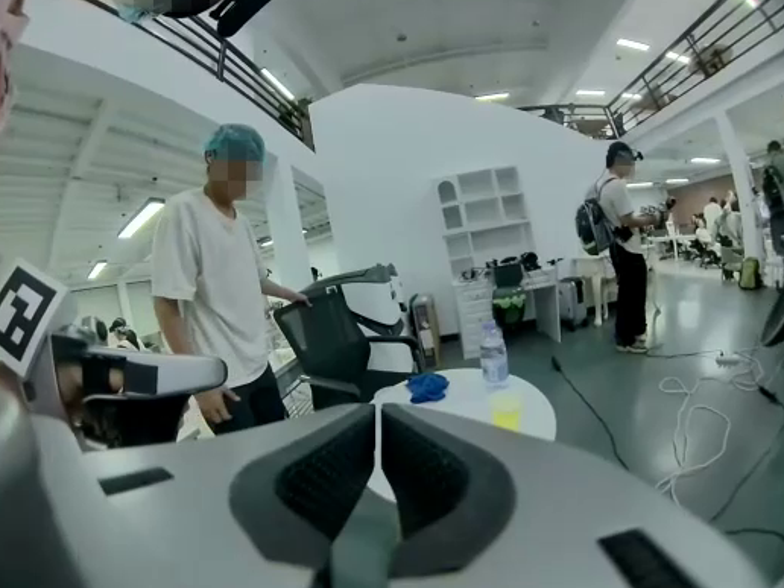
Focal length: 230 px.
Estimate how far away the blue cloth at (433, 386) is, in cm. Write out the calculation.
True size ≈ 10.9 cm
Edge pixels: (411, 390), (449, 384)
Size in pixels = √((449 - 411)² + (390 - 384)²) = 38 px
Distance = focal length × true size / size in pixels = 230 × 10.9 / 38 = 66.0 cm
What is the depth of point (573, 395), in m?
1.157
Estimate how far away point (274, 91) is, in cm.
214.5
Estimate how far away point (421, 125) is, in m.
2.378
